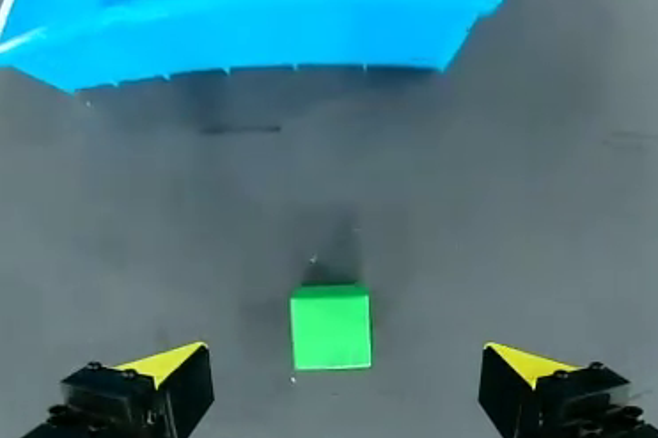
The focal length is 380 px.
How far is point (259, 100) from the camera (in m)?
0.17
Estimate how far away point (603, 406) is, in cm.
6.4
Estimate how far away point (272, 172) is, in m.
0.16
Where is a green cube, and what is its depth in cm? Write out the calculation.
Location: (330, 318)
Endpoints: (292, 329), (370, 326)
Span in pixels = √((370 - 292)² + (329 - 326)²) = 78 px
True span ≈ 2.9 cm
Distance = focal length × true span / span in pixels = 380 × 2.9 / 78 = 14.1 cm
